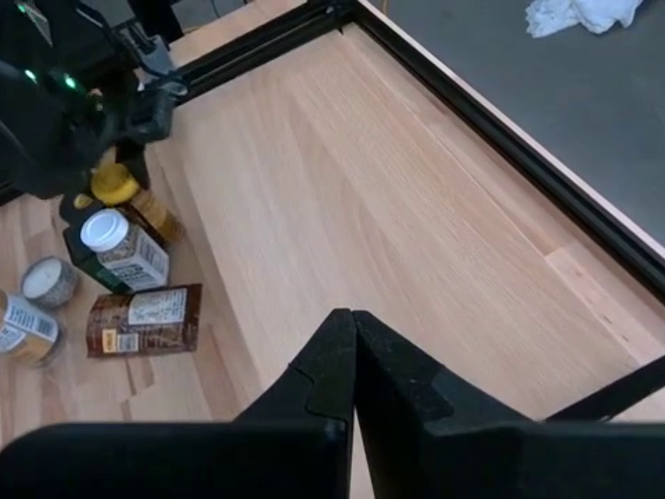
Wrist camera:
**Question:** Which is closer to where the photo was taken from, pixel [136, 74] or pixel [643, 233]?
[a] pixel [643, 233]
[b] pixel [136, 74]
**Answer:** [a] pixel [643, 233]

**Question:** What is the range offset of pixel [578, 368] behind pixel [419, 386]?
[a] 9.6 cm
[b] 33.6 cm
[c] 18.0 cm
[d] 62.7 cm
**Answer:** [c] 18.0 cm

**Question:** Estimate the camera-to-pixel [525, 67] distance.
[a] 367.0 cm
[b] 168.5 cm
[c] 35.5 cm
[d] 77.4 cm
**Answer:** [b] 168.5 cm

